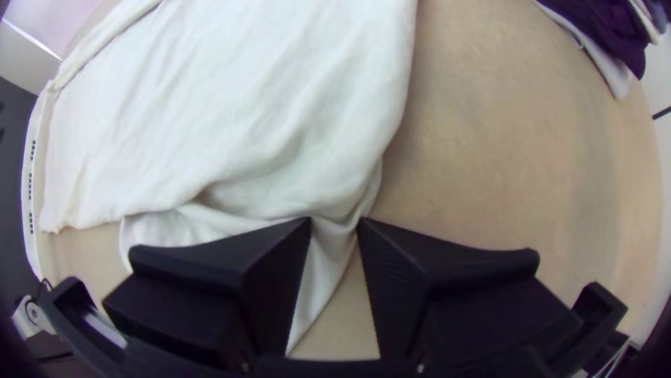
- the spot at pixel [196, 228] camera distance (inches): 4.9
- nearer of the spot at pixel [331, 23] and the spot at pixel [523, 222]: spot at pixel [523, 222]
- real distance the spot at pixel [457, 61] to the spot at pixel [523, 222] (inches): 4.2
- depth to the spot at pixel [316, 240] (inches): 4.5
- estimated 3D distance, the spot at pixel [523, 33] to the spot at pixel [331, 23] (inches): 6.0
